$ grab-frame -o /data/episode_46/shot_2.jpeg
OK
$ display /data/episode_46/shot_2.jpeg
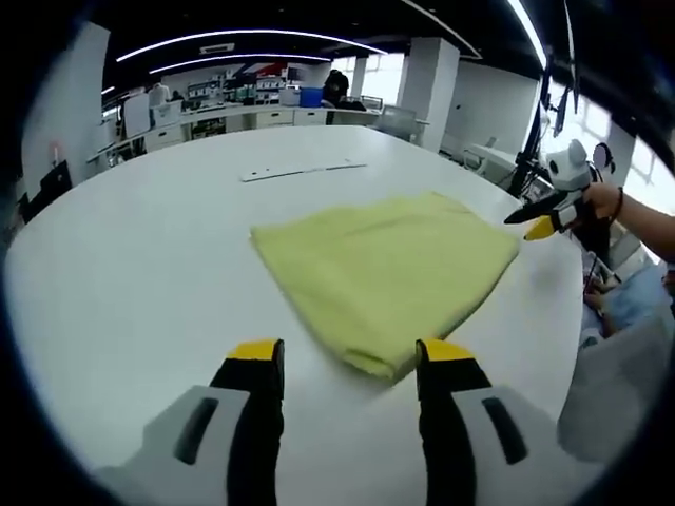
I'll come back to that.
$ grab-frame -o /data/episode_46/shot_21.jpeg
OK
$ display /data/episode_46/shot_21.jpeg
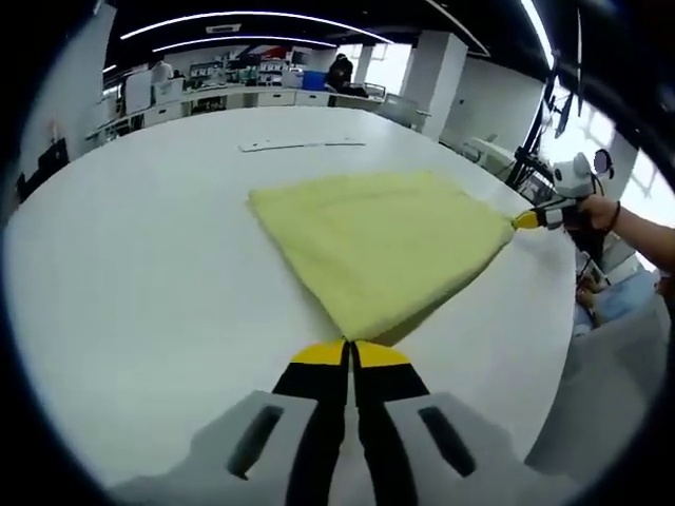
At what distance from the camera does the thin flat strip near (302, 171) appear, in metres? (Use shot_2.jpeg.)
It's 0.44 m away.
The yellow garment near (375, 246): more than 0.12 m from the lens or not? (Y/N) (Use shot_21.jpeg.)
Y
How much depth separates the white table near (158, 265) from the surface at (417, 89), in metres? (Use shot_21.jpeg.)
Roughly 3.35 m.
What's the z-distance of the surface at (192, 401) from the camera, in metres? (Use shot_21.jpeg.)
Depth: 0.09 m.
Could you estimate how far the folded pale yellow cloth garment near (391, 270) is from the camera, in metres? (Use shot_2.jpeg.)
It's roughly 0.23 m from the lens.
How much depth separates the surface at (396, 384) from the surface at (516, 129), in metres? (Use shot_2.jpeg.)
by 2.97 m
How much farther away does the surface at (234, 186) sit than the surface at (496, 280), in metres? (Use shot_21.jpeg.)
Around 0.04 m deeper.
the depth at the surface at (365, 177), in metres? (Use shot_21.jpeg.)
Roughly 0.34 m.
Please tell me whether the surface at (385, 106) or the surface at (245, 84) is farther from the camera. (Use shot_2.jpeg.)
The surface at (245, 84), it's more distant.
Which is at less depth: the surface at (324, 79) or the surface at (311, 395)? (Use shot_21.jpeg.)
The surface at (311, 395) is closer.
